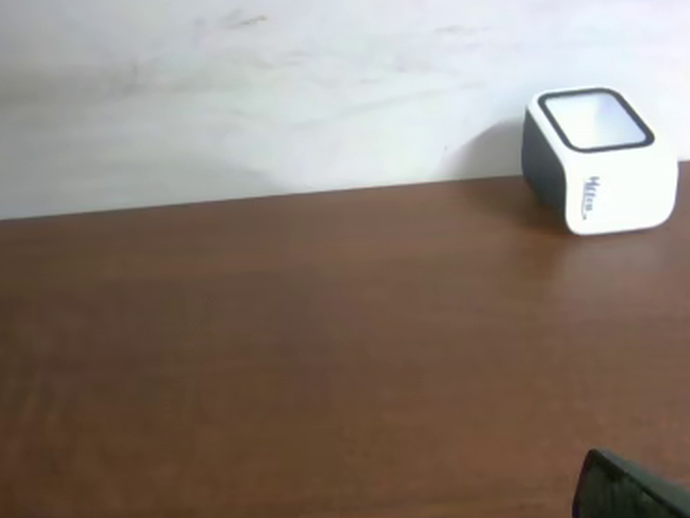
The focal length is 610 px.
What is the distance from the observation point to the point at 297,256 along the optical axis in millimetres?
525

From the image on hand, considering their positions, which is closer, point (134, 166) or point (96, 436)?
point (96, 436)

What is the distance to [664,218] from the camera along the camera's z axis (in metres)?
0.531

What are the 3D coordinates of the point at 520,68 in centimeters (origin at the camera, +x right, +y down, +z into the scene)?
(16.5, -18.1, 60.4)

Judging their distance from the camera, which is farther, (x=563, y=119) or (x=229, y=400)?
(x=563, y=119)

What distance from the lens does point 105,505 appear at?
0.978 ft

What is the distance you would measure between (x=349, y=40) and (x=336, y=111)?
6.8 centimetres

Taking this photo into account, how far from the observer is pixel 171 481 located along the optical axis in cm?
31.2

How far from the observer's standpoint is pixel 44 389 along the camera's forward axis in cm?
37.9

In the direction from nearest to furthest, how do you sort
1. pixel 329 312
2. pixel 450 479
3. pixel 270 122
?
pixel 450 479
pixel 329 312
pixel 270 122

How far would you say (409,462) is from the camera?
0.322 metres

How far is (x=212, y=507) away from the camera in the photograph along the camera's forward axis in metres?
0.297

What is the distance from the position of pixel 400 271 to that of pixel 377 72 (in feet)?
0.700

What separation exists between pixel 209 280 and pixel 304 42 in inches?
9.71

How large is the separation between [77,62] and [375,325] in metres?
0.389

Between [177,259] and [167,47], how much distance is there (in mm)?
206

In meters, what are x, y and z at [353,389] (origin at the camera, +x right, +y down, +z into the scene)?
(0.004, 0.080, 0.374)

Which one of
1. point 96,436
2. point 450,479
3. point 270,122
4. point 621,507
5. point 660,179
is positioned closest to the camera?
point 621,507

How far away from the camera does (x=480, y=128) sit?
2.066 ft

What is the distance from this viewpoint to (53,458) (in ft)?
1.067

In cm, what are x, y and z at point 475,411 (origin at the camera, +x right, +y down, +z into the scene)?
(7.3, 8.7, 35.4)

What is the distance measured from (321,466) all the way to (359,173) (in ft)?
1.243

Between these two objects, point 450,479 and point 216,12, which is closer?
point 450,479
